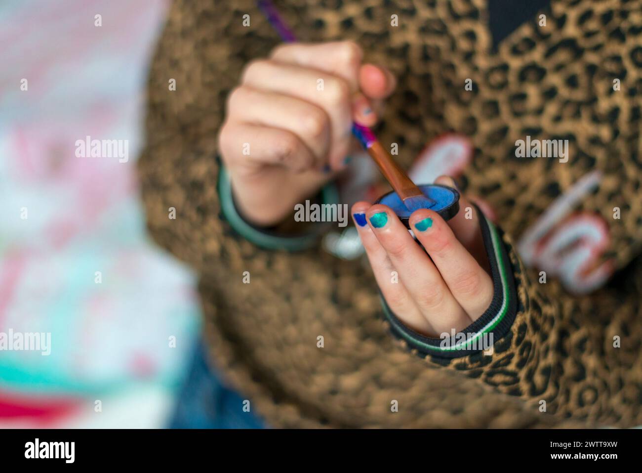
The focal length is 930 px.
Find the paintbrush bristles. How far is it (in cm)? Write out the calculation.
Position in the image: (398, 179)
Endpoints: (370, 145), (423, 207)
Apparent span = √((423 − 370)² + (207 − 145)²) = 82 px
Physical span ≈ 4.1 cm
Distance = focal length × physical span / apparent span = 930 × 4.1 / 82 = 46.5 cm
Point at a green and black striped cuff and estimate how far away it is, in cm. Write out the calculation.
Position in the image: (481, 325)
Endpoints: (425, 356), (511, 266)
Apparent span = √((511 − 425)² + (356 − 266)²) = 124 px
Physical span ≈ 6.1 cm
Distance = focal length × physical span / apparent span = 930 × 6.1 / 124 = 45.8 cm
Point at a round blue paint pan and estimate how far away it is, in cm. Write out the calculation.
Position in the image: (430, 192)
Endpoints: (375, 203), (458, 200)
Apparent span = √((458 − 375)² + (203 − 200)²) = 83 px
Physical span ≈ 4.1 cm
Distance = focal length × physical span / apparent span = 930 × 4.1 / 83 = 45.9 cm
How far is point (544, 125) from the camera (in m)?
0.54
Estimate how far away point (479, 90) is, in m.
0.54
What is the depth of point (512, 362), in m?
0.47
